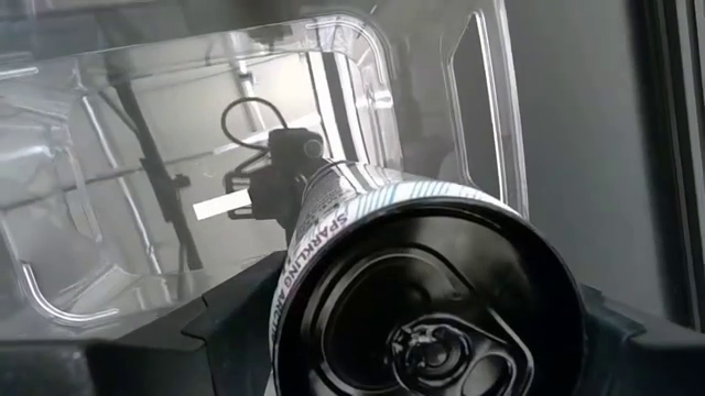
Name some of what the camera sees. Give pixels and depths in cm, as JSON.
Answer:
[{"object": "dark-topped can", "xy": [424, 314], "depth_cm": 6.5}]

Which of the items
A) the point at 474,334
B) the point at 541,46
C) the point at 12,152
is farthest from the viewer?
the point at 541,46

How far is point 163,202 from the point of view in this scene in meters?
0.213

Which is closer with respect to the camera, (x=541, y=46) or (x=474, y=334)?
(x=474, y=334)

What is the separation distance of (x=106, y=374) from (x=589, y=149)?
0.323m

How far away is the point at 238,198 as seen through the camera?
0.722ft

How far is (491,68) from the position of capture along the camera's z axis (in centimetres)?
24.1

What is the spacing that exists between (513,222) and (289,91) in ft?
0.593

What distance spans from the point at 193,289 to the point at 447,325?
19.9 cm

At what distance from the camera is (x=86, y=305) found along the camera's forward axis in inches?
8.32

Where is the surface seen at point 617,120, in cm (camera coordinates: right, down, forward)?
(20.2, -6.2, 27.1)

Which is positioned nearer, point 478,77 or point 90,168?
point 90,168

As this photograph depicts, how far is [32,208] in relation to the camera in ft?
0.657

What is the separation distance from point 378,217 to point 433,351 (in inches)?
1.03

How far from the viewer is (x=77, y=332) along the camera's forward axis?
212mm

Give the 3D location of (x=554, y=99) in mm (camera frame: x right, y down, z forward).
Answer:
(149, -75, 263)

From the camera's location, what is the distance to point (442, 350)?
0.210ft

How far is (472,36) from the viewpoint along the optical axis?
0.774 feet
